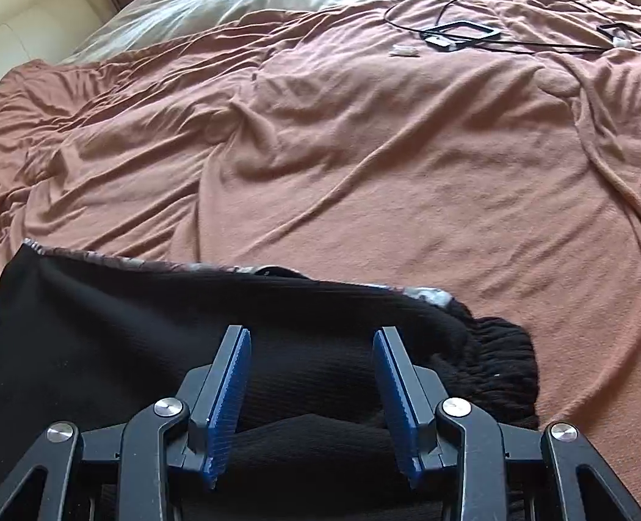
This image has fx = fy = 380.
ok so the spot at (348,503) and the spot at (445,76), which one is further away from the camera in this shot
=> The spot at (445,76).
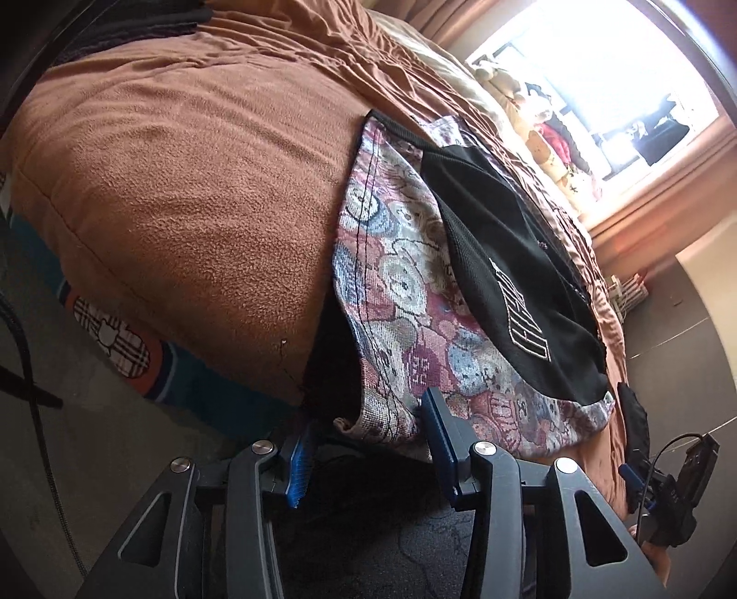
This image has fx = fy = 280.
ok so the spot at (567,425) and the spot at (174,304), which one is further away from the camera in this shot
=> The spot at (567,425).
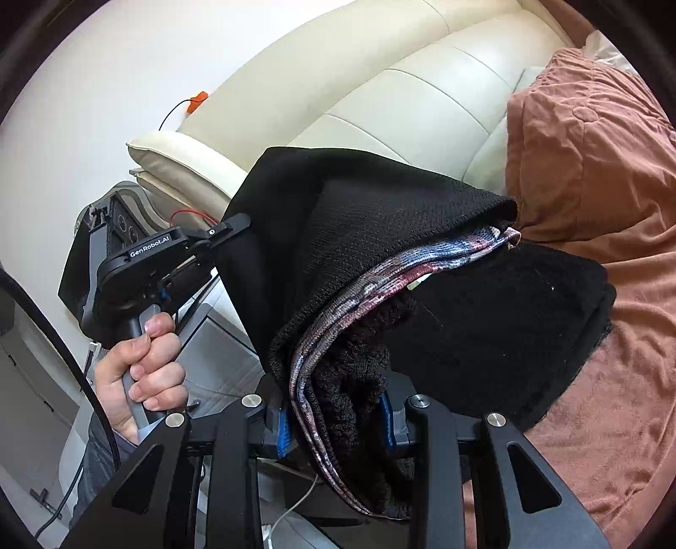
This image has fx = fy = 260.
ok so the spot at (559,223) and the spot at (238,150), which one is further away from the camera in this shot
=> The spot at (238,150).
